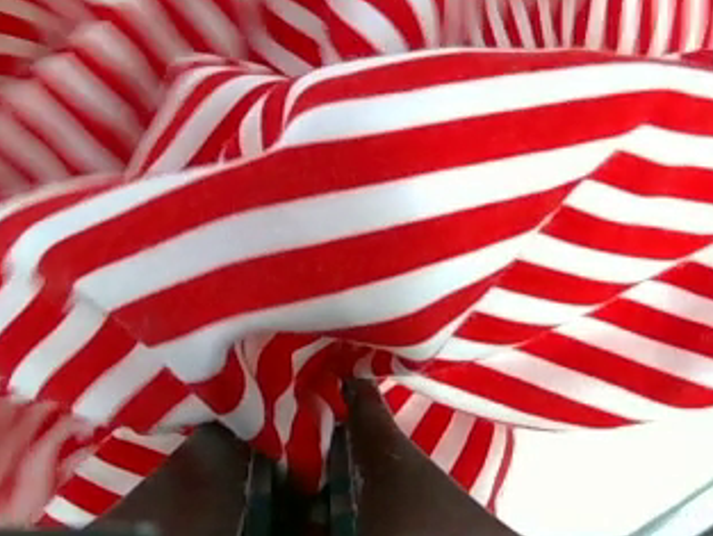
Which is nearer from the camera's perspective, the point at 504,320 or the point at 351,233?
the point at 351,233

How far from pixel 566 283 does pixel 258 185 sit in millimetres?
58

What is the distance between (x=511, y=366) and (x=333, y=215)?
58 mm

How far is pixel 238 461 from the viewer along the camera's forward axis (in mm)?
102

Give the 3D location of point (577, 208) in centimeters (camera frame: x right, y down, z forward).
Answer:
(3.6, -1.0, 14.6)

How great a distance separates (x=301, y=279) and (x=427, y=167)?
0.024m

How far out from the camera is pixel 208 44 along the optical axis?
191 millimetres

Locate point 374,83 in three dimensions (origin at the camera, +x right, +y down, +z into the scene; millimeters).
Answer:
(3, -27, 130)

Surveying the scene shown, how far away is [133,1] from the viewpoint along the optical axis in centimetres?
18.4

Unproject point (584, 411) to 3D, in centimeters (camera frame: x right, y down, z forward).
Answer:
(4.4, 2.8, 17.3)

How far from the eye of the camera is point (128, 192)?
0.438 feet

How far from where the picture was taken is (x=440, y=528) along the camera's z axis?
0.080 metres

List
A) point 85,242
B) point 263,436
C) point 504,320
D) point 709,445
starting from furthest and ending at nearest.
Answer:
point 709,445 → point 504,320 → point 85,242 → point 263,436

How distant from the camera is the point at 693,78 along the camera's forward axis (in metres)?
0.146

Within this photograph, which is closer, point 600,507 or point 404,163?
point 404,163

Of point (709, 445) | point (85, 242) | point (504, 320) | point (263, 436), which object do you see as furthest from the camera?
point (709, 445)

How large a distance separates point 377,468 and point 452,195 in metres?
0.045

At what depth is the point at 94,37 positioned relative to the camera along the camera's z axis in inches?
7.24

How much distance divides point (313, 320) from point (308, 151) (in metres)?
0.024

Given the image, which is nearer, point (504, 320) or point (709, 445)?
point (504, 320)

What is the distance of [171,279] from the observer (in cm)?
12.7

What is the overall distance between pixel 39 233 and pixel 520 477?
186 millimetres

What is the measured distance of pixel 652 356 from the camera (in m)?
0.172
